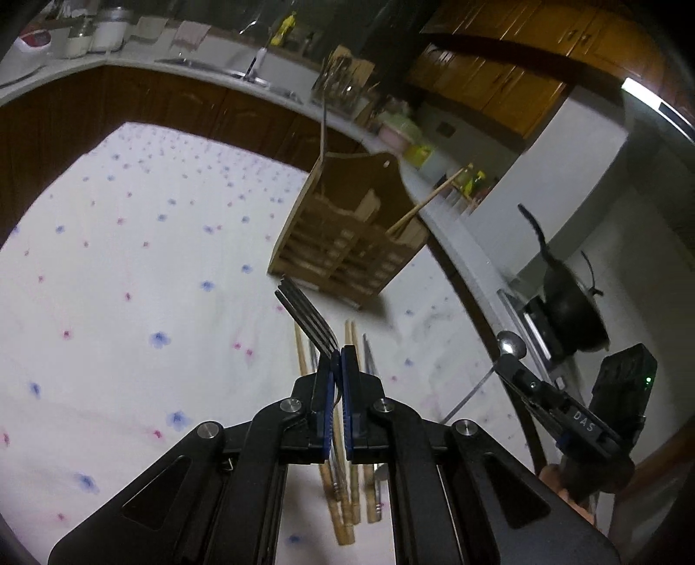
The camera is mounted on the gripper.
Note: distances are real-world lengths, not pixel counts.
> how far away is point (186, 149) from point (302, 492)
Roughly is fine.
The actual distance between point (302, 492) and point (186, 149) is close to 554 millimeters.
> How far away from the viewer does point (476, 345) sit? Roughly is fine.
Point (476, 345) appears at a camera distance of 471 millimeters.
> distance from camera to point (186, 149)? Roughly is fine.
By my estimate, point (186, 149) is 408 millimeters from the camera.
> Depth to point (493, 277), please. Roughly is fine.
The distance from the camera to point (493, 277) is 709 millimeters.
